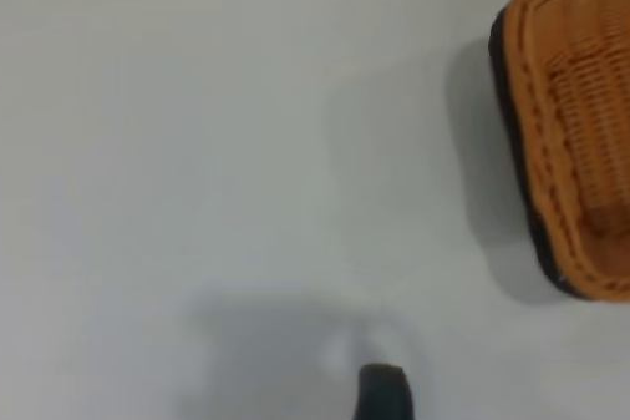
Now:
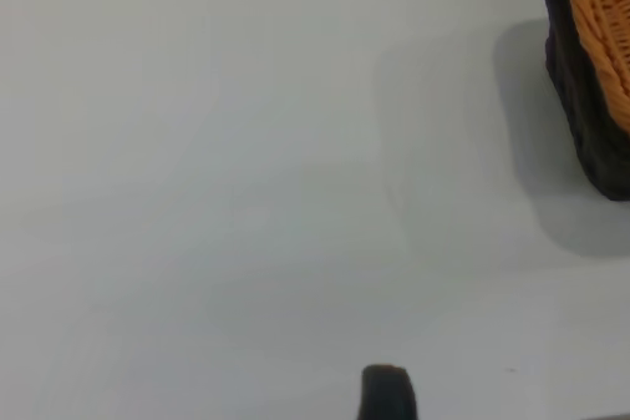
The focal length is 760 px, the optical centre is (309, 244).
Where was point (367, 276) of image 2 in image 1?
[336, 346]
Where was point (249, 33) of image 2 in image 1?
[189, 80]
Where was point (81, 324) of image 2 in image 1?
[83, 417]
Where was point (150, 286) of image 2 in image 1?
[138, 374]
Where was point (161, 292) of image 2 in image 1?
[150, 379]
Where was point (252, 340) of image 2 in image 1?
[240, 418]
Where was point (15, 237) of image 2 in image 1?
[0, 336]
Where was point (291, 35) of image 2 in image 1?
[233, 80]
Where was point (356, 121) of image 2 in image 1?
[310, 181]
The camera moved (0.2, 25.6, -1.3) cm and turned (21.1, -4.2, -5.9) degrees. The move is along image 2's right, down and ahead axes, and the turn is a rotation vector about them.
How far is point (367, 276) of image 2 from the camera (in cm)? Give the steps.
Match in image 1: (336, 346)
Lens distortion: small
Without the rotation = (336, 346) rotated by (-21.1, 4.2, 5.9) degrees = (372, 668)
Parallax in y = 668 - 276 = 392 px
Pixels from centre = 668 - 244 = 424 px
Depth = (focal length * move down - pixels from centre * move ahead) / parallax = (760 * 25.6 - 424 * (-1.3)) / 392 = (19456 - (-551.2)) / 392 = 20007.2 / 392 = 51.0 cm
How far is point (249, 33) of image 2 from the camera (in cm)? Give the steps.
Match in image 1: (189, 80)
Lens distortion: small
Without the rotation = (189, 80) rotated by (-21.1, 4.2, 5.9) degrees = (250, 355)
Parallax in y = 355 - 33 = 322 px
Pixels from centre = 355 - 244 = 111 px
Depth = (focal length * move down - pixels from centre * move ahead) / parallax = (760 * 25.6 - 111 * (-1.3)) / 322 = (19456 - (-144.3)) / 322 = 19600.3 / 322 = 60.9 cm
